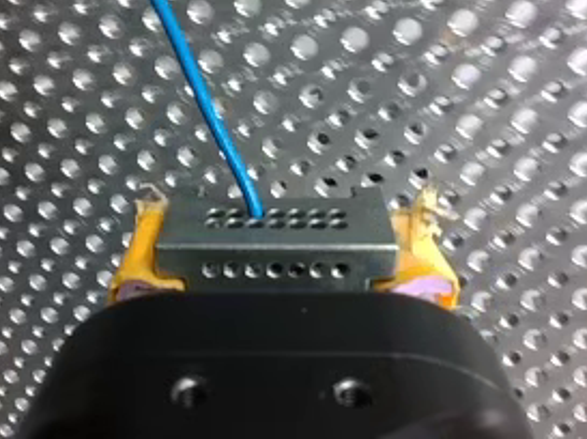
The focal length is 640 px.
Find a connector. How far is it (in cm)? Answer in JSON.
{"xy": [278, 259], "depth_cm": 11.4}
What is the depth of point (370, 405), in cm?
7.1
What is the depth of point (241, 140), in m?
0.278
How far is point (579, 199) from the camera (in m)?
0.254
